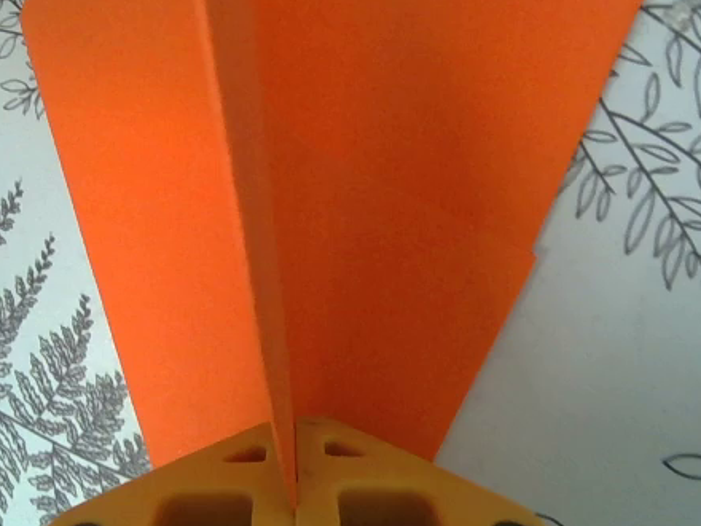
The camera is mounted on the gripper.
At what distance from the camera does the thin bright orange paper sheet at (450, 82) appear? Give it in centimeters. Round it.
approx. 9 cm
At what distance from the camera does the surface at (593, 247) appear? Give it in centimeters. Round it.
approx. 9 cm
At what distance from the camera does the surface at (681, 160) appear? Give it in centimeters. Round it.
approx. 8 cm
At what distance from the camera does the surface at (295, 376) appear? Give it in centimeters. Round it.
approx. 10 cm
